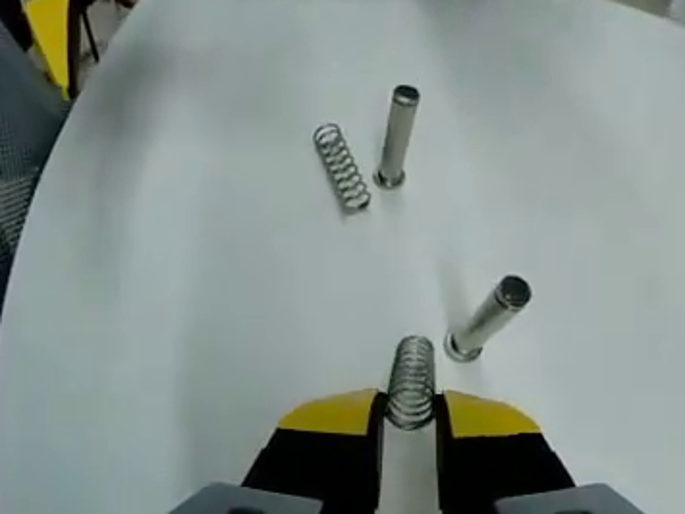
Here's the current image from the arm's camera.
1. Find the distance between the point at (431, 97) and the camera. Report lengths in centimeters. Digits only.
25.2
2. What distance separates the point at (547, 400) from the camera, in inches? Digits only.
6.2
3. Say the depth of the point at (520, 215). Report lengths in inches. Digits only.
8.2
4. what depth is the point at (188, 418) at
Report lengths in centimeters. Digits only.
15.2
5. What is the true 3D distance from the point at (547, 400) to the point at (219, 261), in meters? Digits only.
0.162
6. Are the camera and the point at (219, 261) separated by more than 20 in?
No.
